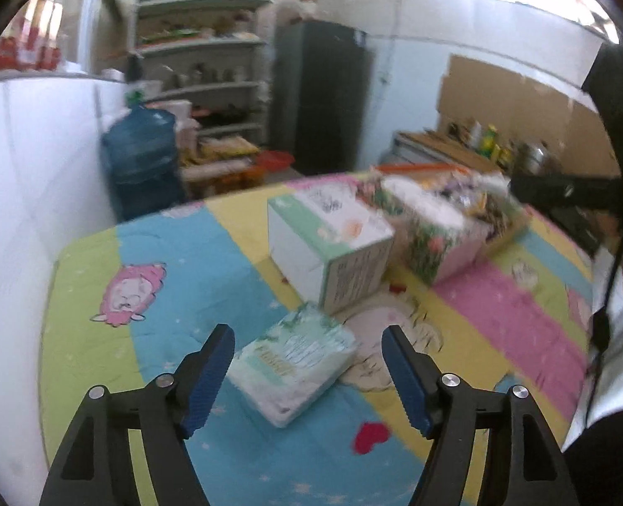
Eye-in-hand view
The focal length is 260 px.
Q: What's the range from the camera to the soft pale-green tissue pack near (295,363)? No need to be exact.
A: approximately 14 centimetres
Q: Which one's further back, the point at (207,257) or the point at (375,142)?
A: the point at (375,142)
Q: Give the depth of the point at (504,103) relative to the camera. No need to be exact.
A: approximately 104 centimetres
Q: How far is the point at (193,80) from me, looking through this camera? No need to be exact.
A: approximately 141 centimetres
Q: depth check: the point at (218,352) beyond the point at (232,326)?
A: nope
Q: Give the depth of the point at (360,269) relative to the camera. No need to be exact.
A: approximately 19 centimetres
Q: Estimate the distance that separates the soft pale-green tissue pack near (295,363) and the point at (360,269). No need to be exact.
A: approximately 8 centimetres
